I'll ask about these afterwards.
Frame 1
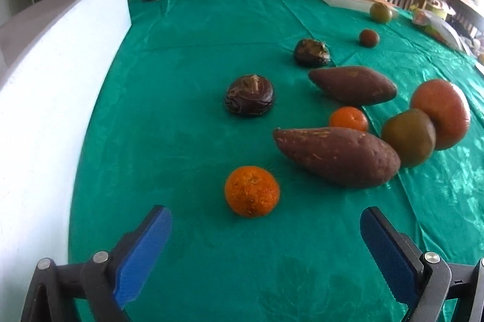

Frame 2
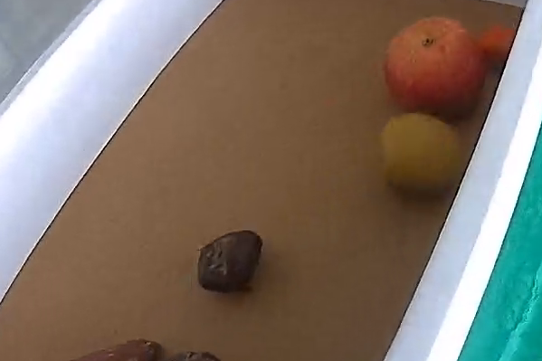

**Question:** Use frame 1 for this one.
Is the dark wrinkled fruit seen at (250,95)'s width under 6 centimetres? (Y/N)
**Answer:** Y

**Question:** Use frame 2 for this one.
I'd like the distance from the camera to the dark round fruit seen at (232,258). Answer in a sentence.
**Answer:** The dark round fruit seen at (232,258) is at a depth of 29.8 centimetres.

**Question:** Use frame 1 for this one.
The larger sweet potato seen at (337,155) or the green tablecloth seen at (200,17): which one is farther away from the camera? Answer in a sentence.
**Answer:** Of the larger sweet potato seen at (337,155) and the green tablecloth seen at (200,17), the more distant from the viewpoint is the green tablecloth.

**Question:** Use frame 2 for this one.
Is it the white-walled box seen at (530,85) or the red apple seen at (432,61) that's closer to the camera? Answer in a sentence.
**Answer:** Of the white-walled box seen at (530,85) and the red apple seen at (432,61), the one in front from the camera's view is the white-walled box.

